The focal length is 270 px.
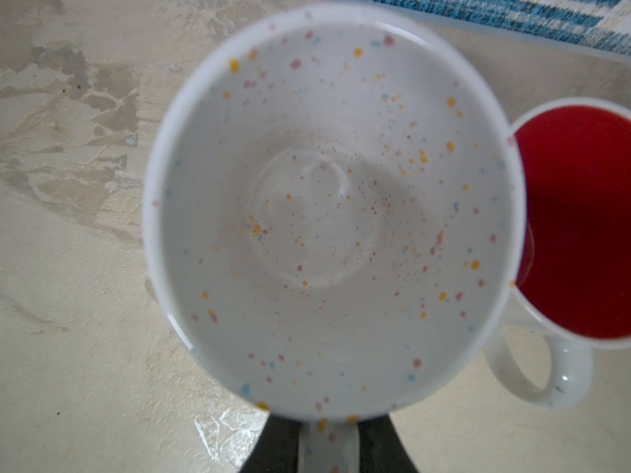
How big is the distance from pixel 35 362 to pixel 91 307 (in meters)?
0.040

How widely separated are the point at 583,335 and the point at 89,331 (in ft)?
0.780

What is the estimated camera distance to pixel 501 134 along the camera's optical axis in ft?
0.198

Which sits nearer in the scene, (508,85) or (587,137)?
(587,137)

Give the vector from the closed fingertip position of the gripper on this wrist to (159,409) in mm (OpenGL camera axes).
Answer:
(-92, -44, -63)

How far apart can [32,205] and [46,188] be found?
1.2 centimetres

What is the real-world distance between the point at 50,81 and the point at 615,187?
32.4 centimetres

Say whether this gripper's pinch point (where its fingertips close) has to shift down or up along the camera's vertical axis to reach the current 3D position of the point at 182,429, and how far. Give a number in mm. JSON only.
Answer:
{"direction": "down", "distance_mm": 54}

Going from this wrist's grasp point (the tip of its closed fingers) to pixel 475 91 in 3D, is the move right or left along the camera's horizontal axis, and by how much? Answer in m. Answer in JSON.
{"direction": "right", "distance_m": 0.034}

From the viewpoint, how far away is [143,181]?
0.174m

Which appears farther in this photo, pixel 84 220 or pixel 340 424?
pixel 84 220

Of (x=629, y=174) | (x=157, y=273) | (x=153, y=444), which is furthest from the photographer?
(x=153, y=444)

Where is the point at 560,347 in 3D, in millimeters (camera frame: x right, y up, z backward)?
(92, -39, -96)

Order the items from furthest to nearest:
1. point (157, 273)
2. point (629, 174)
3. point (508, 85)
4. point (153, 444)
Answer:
point (508, 85), point (153, 444), point (629, 174), point (157, 273)

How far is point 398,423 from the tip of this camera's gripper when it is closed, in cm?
9.4

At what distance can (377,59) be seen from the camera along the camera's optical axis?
6.6 centimetres

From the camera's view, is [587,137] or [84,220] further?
[84,220]

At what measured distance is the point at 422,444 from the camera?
0.156 meters

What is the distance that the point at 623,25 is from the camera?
194mm

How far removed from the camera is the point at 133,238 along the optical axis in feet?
0.558

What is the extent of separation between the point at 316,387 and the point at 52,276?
18.7cm

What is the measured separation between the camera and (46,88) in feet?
0.597

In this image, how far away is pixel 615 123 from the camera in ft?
0.319

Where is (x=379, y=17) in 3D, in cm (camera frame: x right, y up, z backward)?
(1.4, 4.5, -5.7)

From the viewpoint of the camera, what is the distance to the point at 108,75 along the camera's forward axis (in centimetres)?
18.3

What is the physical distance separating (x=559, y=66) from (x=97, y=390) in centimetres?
36.6

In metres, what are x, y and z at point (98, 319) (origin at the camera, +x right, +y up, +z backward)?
(-0.128, -0.046, -0.164)
